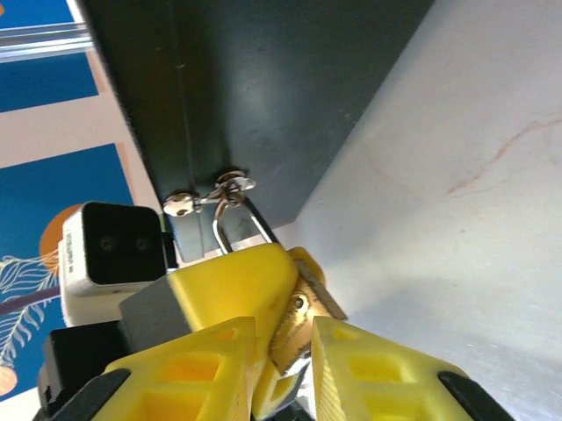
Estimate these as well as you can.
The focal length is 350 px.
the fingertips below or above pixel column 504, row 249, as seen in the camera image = below
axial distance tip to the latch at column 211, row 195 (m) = 0.065
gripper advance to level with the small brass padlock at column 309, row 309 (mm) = 12
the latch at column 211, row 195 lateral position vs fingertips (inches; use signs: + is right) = -1.2
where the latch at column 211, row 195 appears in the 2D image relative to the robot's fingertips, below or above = above
